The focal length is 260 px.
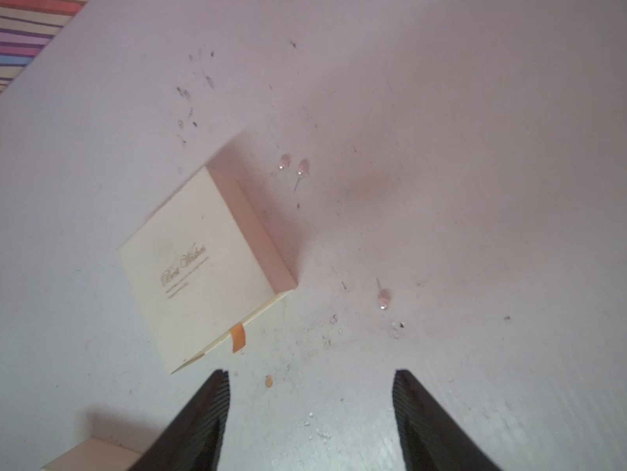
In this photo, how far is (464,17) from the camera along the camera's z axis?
165 mm

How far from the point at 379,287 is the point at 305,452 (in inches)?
4.50

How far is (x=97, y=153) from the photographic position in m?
0.254

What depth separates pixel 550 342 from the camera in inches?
5.60

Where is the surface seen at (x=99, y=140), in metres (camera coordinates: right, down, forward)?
(-0.210, -0.087, 0.255)

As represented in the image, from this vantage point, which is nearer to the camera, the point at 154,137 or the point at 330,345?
the point at 330,345

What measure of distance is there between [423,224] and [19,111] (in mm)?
448

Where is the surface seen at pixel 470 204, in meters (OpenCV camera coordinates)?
(0.093, -0.017, 0.158)

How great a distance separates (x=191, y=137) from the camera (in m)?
0.222

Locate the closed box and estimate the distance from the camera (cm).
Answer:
(202,265), 16.8 cm

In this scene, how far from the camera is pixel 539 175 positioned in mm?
149

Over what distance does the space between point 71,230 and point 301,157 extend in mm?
245

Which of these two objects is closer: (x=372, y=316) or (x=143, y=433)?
(x=372, y=316)

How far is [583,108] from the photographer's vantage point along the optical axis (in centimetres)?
14.5

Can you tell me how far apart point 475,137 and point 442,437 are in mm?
153

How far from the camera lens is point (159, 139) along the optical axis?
0.232 meters

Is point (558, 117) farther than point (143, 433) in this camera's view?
No

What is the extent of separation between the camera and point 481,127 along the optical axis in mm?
159
